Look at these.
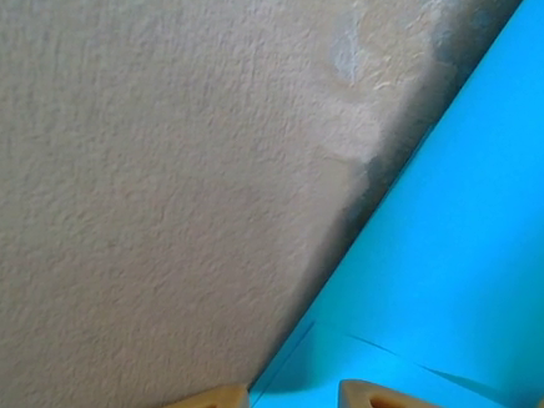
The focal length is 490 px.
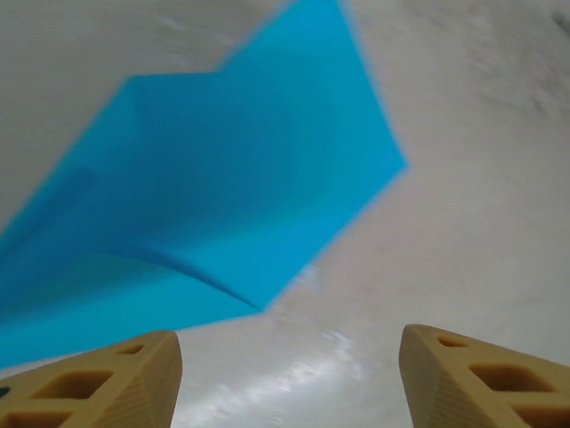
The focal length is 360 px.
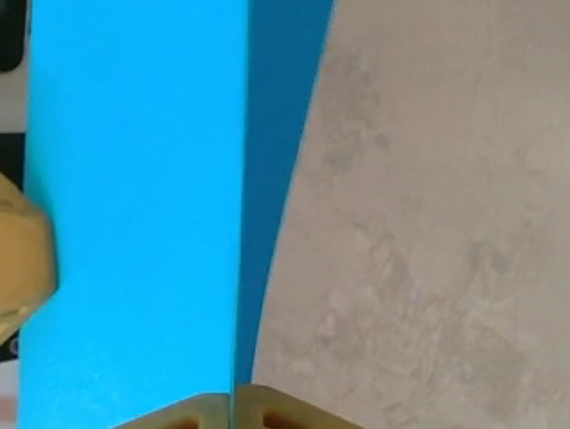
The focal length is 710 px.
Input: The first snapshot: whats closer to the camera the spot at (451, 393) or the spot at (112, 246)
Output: the spot at (112, 246)
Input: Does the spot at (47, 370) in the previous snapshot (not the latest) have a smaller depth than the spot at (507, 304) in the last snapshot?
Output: yes
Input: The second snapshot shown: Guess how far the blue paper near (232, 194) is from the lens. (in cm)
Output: ~16.8 centimetres
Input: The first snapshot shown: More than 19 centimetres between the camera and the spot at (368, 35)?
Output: no
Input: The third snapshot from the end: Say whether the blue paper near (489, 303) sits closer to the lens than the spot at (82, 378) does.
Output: no
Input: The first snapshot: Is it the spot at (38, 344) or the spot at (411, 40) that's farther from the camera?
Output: the spot at (411, 40)
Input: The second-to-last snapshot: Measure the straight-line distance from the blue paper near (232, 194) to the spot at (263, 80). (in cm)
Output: ~5.8 centimetres
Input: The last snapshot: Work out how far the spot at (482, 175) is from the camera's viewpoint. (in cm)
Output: ~37.9 centimetres
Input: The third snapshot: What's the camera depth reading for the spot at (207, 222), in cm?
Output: ~9.1 centimetres
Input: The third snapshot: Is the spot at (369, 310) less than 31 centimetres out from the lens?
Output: no
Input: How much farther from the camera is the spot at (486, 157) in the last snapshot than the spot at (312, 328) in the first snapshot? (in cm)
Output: 28.4 centimetres
